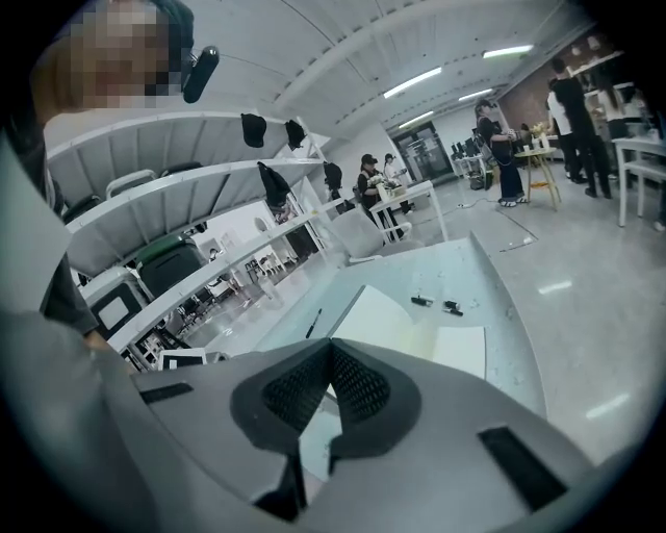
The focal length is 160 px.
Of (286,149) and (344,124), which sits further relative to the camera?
(344,124)

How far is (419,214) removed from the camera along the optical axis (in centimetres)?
321.4

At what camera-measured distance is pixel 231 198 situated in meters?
1.034

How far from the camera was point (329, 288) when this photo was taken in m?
0.725

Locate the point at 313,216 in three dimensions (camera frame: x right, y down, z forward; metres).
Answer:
(-0.143, -0.327, 1.081)

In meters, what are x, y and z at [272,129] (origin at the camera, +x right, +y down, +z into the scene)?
(-0.534, -1.145, 1.067)

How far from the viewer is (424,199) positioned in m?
3.507

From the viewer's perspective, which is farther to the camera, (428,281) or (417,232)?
(417,232)

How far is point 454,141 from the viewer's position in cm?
351.0

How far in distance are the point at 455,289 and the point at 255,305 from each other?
1.202 meters

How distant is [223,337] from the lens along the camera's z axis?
2.657ft

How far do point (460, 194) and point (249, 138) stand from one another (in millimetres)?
4401

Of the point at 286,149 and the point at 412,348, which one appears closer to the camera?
the point at 412,348

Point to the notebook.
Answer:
(391, 323)

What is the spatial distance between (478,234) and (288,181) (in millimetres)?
2240

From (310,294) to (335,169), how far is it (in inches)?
46.71

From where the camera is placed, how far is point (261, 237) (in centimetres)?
73.0

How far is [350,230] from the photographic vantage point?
4.224ft
